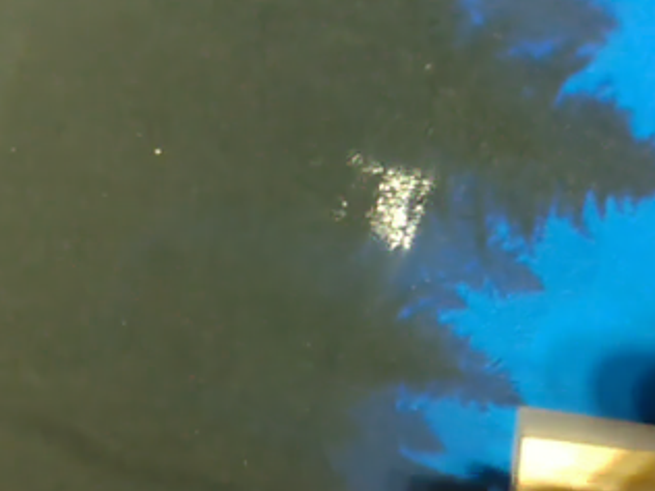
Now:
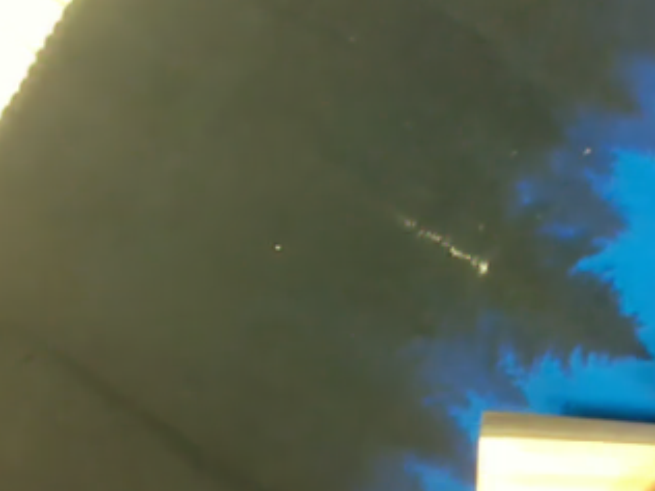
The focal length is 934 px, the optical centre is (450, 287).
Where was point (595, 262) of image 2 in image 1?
[587, 78]
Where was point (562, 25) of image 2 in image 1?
out of view
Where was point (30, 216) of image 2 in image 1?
out of view
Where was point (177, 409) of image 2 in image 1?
[66, 405]
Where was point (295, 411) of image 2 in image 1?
[230, 369]
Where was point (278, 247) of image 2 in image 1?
[159, 154]
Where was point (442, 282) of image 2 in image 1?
[391, 151]
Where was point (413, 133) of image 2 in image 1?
out of view
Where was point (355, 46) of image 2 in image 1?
out of view
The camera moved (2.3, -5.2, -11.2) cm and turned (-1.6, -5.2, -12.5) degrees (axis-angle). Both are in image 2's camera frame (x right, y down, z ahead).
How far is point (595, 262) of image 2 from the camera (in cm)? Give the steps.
In image 1: (587, 78)
Lens distortion: small
Corrected for the turn = (587, 78) rotated by (1.6, 5.2, 12.5) degrees = (722, 91)
Disparity in y = 91 - 262 = -171 px
Pixels from centre = 91 - 287 = -196 px
Depth = (focal length · move down - pixels from centre · move ahead) / disparity = (934 · (-5.2) - (-196) · (-11.2)) / (-171) = (-4856.8 - 2195.2) / (-171) = -7052 / (-171) = 41.2 cm
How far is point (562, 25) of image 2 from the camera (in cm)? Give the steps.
In image 1: out of view, so can't triangulate
Estimated depth ≈ 41.5 cm
